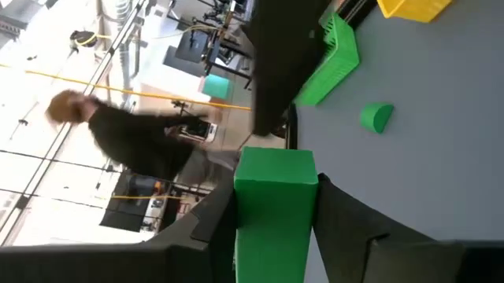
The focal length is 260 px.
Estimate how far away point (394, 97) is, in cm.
31.4
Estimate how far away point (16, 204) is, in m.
2.686
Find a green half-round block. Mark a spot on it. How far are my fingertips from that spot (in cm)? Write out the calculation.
Where the fingertips would meet: pixel (277, 188), depth ≈ 11.0 cm
Green half-round block: pixel (376, 111), depth ≈ 30.9 cm
Ahead = object depth − fingertip depth = 30.9 − 11.0 = 19.9 cm
Right of the fingertips ≈ 13.9 cm
Down from the fingertips ≈ -5.9 cm
Distance = √(ahead² + right² + down²) = √(19.9² + 13.9² + (-5.9)²) = 25.0 cm
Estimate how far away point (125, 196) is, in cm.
285.6
